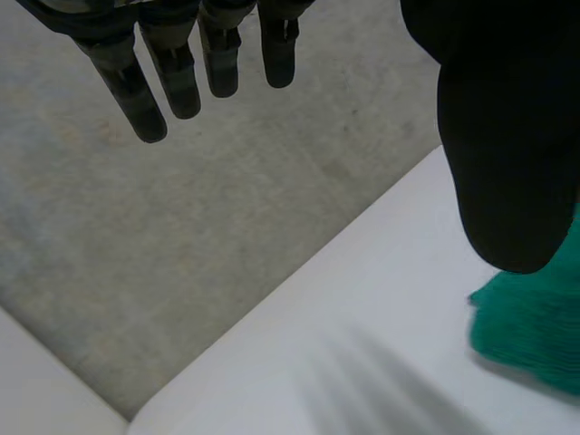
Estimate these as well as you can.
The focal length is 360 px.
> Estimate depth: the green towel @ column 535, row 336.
~0.217 m
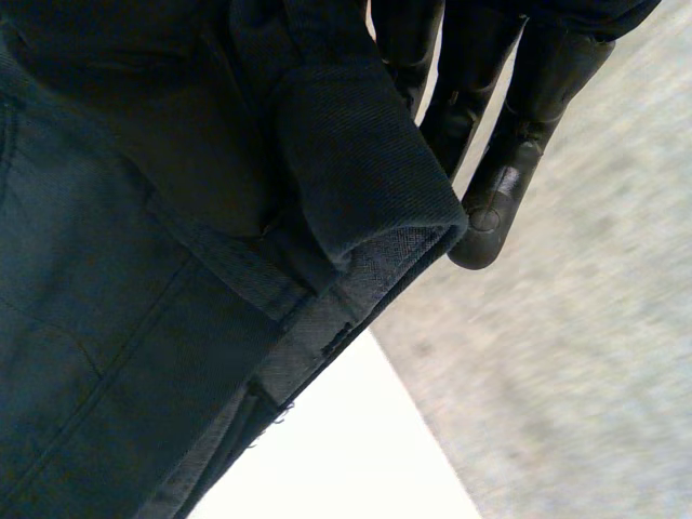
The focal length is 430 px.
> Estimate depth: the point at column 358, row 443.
~0.554 m
